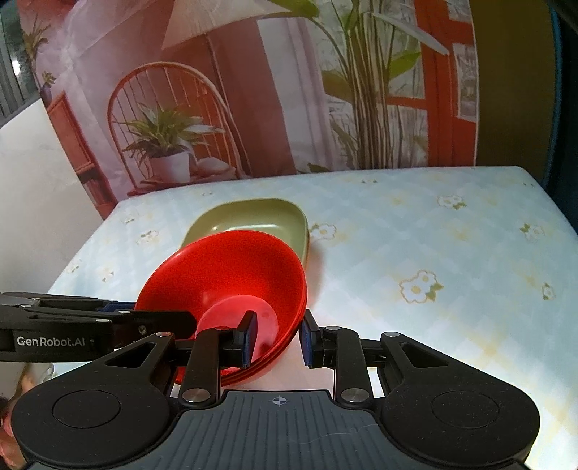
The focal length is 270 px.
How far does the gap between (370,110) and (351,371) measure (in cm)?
48.7

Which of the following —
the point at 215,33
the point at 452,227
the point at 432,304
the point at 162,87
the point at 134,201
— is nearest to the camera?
the point at 432,304

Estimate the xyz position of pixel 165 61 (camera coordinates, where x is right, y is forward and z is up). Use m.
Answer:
(-0.242, 0.446, 0.418)

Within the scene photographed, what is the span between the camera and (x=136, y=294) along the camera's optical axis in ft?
1.128

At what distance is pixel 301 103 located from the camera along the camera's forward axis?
464mm

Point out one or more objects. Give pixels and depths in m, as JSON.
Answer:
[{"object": "pale blue flowered cloth", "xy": [434, 253], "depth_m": 0.268}, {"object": "table", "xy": [373, 241], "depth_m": 0.308}, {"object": "green plate", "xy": [253, 217], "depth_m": 0.334}]

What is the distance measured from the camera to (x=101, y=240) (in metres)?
0.505

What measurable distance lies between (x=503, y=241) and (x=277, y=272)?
0.291 meters

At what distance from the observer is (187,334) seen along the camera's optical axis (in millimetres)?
163

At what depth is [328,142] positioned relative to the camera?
0.504m

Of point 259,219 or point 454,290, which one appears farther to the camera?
point 259,219

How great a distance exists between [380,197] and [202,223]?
9.96 inches

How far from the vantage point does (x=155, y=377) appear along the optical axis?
63 millimetres

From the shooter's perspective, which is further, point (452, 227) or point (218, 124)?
point (218, 124)

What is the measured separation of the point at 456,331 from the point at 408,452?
0.698 feet

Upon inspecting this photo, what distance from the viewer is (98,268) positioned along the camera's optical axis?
42.5cm

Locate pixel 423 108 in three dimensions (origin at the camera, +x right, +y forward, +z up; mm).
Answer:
(265, 382, 258)

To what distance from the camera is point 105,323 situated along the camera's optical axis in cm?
12.2
